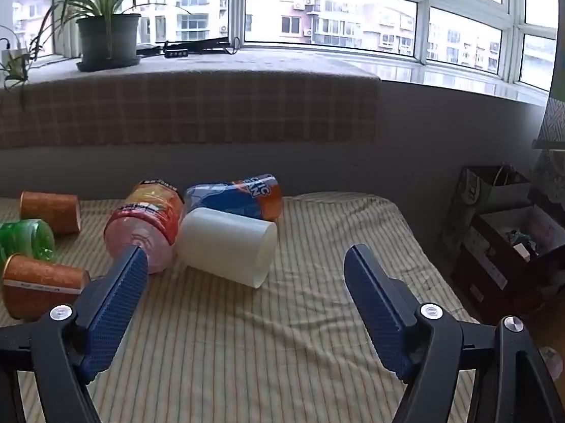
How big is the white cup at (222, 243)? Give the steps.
Real size ≈ 10.7 cm
Opposite edges: (178, 232), (273, 257)
Apparent size = √((273 - 178)² + (257 - 232)²) = 98 px
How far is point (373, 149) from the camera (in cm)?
60.5
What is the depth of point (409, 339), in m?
0.065
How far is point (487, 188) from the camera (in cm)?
56.3
